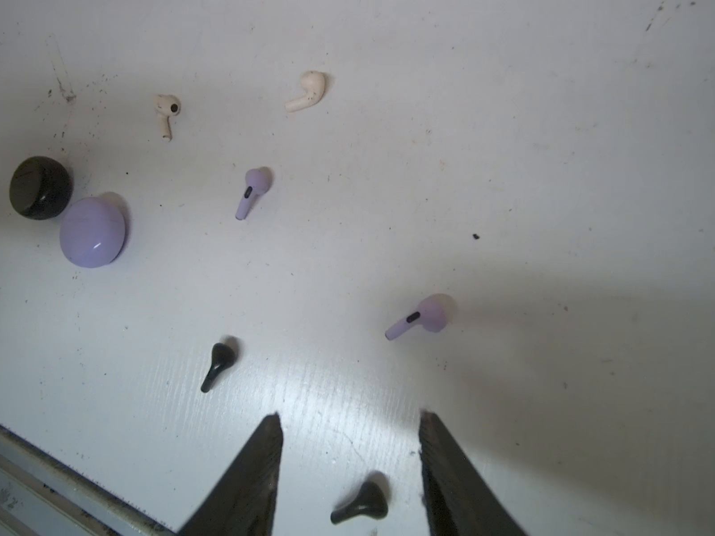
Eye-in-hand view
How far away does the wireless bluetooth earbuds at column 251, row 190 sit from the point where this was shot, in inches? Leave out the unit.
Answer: 7.8
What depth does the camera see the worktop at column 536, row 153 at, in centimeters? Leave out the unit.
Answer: 16.2
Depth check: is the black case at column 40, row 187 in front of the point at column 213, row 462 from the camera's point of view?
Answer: no
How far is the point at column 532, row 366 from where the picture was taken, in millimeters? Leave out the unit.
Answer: 150
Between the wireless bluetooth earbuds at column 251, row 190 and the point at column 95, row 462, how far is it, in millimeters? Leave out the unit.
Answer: 210
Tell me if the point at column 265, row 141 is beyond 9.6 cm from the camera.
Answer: yes
